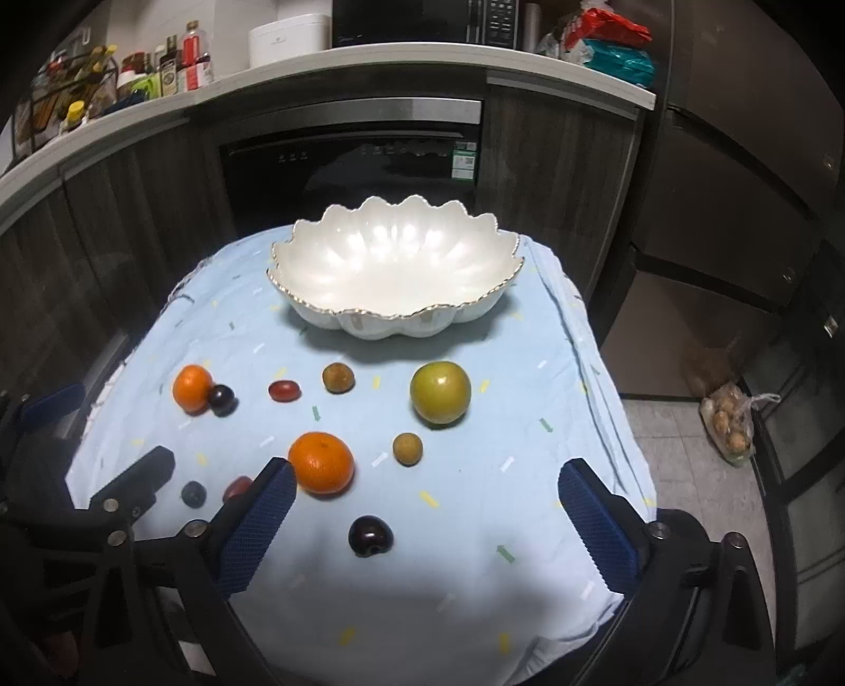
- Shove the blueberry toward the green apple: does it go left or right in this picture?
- right
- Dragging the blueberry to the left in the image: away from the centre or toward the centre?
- away from the centre
